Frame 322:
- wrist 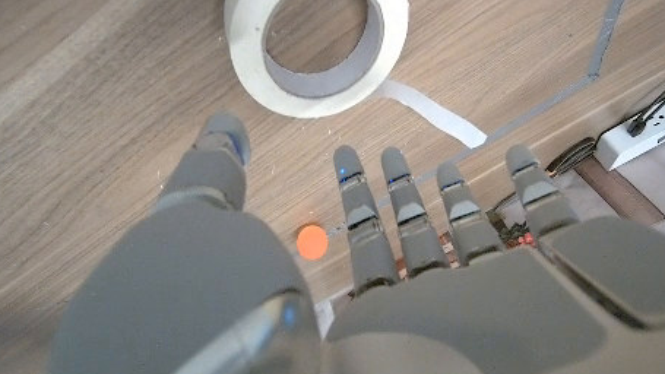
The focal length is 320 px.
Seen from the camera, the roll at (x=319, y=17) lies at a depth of 22.7 centimeters.
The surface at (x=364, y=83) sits 25.1 centimeters from the camera.
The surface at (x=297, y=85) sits 25.1 centimeters from the camera.
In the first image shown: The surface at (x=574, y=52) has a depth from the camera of 33.2 centimeters.
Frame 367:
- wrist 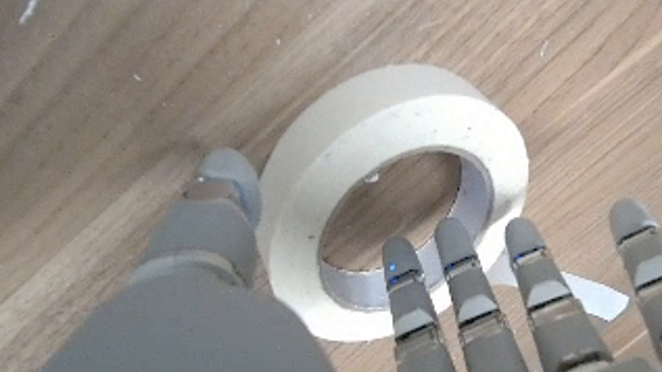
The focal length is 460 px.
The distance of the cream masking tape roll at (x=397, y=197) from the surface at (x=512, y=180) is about 5.2 centimeters.
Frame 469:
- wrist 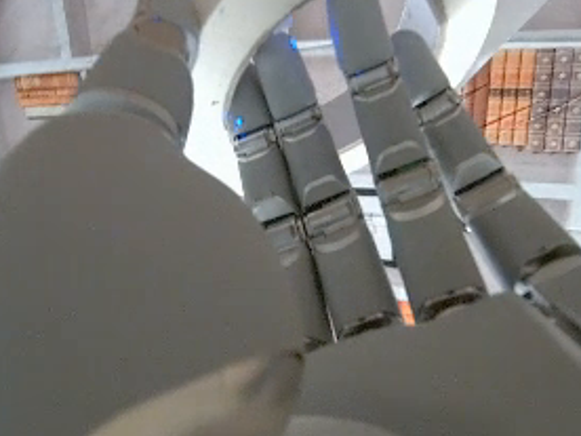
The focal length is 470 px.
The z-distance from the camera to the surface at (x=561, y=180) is 52.4 centimeters.
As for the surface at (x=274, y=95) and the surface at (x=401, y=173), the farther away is the surface at (x=274, y=95).
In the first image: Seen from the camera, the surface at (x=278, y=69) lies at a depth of 24.1 centimeters.
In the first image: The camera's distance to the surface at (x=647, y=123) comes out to 47.9 centimeters.
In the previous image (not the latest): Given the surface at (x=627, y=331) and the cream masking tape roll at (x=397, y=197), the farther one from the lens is the surface at (x=627, y=331).
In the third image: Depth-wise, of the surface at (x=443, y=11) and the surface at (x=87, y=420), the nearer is the surface at (x=87, y=420).
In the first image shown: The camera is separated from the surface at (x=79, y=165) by 26.7 centimeters.
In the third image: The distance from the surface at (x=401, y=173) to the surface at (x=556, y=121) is 48.8 centimeters.
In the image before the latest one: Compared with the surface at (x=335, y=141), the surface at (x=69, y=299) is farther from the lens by 2.9 centimeters.
